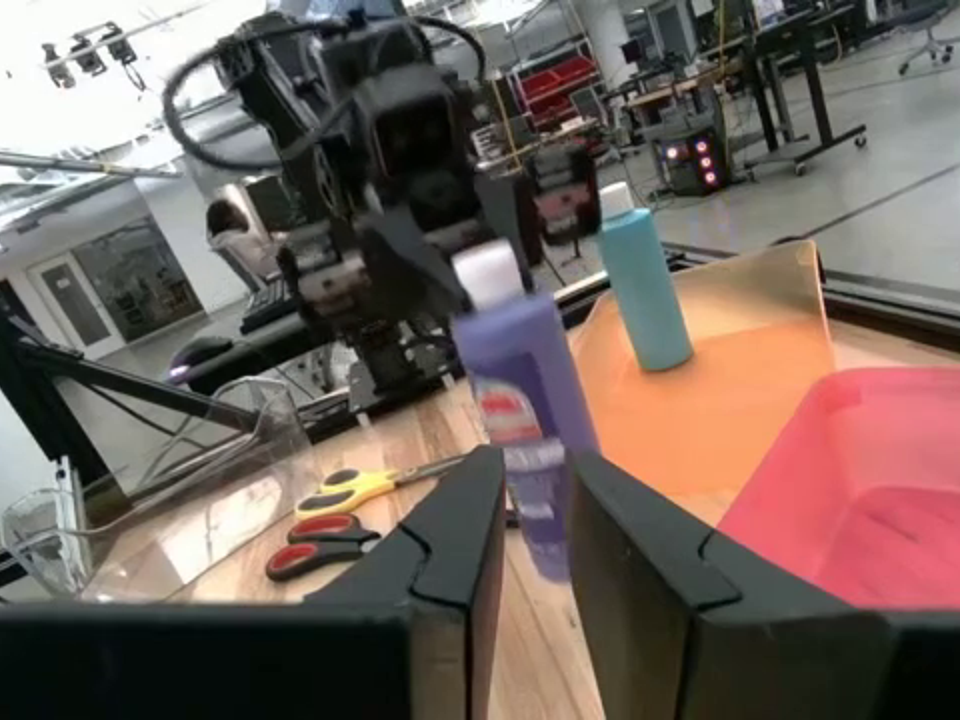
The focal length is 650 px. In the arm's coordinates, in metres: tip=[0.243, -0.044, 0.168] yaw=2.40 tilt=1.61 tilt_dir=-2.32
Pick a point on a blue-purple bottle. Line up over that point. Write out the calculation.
Blue-purple bottle: at (511, 341)
Spot straight below the gripper: below the picture
Offset right in the picture ≈ -0.007 m
Offset up in the picture ≈ 0.169 m
Picture right, in the arm's axes = (cos(yaw), sin(yaw)) = (cos(2.40), sin(2.40)) = (-0.737, 0.675)
Picture up, in the arm's axes = (-sin(yaw), cos(yaw)) = (-0.675, -0.737)
Move = offset right × picture right + offset up × picture up = -0.007 × (-0.737, 0.675) + 0.169 × (-0.675, -0.737) = (-0.109, -0.129) m
Target = tip + move = (0.243, -0.044) + (-0.109, -0.129) = (0.134, -0.173) m
Distance to move = √((-0.109)² + (-0.129)²) = 0.169 m
Already lined up (within 0.02 m)? 0.169 ≥ 0.02, so no
